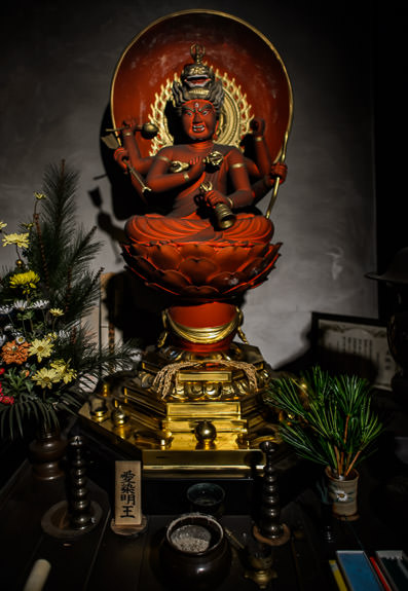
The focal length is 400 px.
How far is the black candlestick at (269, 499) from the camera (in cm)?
114.6
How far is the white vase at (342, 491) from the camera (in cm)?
119.9
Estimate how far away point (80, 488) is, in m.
1.221
